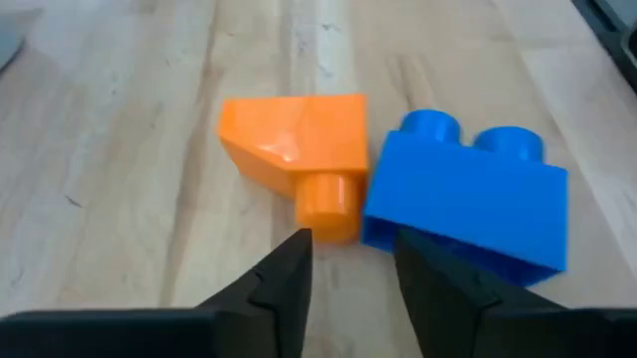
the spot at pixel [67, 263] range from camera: 6 inches
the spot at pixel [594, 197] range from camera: 6 inches
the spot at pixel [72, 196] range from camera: 7 inches
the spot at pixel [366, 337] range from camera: 5 inches
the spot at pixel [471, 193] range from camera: 4 inches
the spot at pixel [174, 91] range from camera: 8 inches
